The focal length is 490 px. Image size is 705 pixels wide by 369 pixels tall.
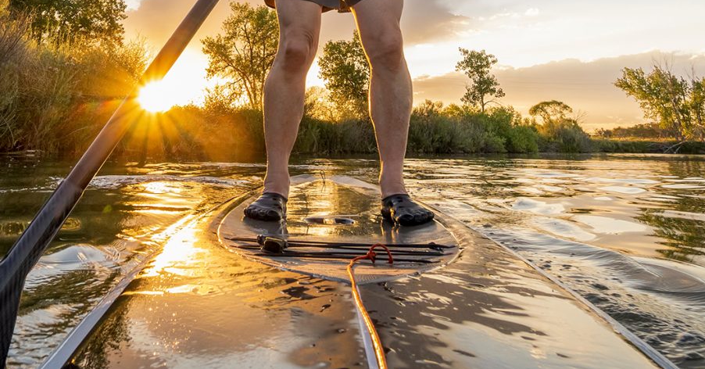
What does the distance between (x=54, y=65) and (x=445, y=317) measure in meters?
9.08

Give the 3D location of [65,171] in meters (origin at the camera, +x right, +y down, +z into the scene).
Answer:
(-2.89, -0.13, 4.93)

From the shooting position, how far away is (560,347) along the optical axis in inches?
31.9

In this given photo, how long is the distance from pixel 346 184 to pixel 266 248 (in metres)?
2.18

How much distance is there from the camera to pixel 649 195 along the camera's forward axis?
4.30 metres

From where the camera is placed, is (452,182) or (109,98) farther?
(109,98)

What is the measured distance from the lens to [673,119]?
1462 inches

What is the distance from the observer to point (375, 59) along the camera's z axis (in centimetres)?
241

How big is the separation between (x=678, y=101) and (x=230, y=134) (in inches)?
1420

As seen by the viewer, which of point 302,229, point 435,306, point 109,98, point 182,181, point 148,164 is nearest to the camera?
point 435,306

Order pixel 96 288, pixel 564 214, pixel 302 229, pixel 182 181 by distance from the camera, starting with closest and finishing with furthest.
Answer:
pixel 96 288 → pixel 302 229 → pixel 564 214 → pixel 182 181

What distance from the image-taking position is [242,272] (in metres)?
1.20

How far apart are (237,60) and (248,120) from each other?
2471 cm

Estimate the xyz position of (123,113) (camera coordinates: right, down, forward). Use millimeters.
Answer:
(-583, -180, 1250)

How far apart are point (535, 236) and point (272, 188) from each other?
1.27m

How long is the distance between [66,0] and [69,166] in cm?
3242

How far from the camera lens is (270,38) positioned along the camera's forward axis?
120 ft

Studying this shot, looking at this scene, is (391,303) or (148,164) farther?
(148,164)

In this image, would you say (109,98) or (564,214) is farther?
(109,98)

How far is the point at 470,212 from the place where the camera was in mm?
3020

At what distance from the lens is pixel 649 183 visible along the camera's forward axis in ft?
18.7

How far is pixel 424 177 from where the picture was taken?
5.98m

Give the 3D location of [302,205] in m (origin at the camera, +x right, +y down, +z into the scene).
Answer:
(-0.27, 0.11, 2.61)
